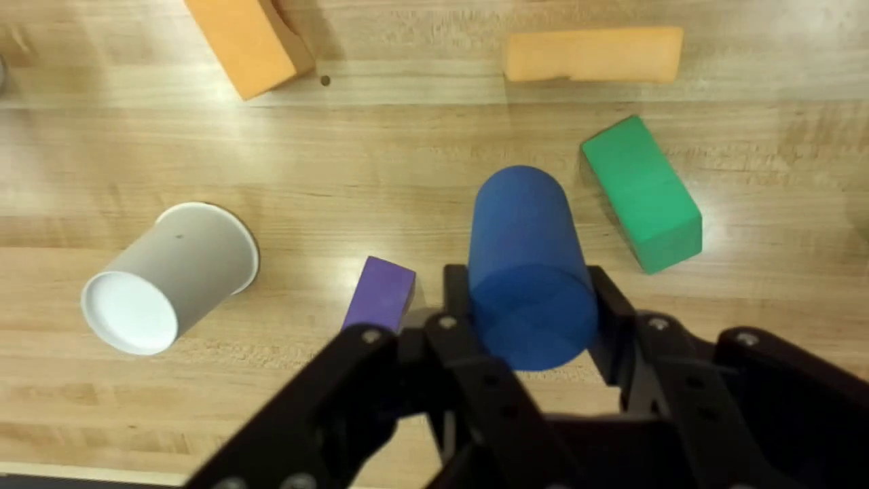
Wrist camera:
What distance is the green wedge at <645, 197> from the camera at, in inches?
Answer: About 11.0 inches.
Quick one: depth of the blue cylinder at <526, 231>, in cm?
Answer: About 14.6 centimeters.
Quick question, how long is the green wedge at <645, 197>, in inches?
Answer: About 3.8 inches.
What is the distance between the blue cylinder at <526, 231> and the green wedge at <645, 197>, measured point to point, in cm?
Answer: About 16.2 centimeters.
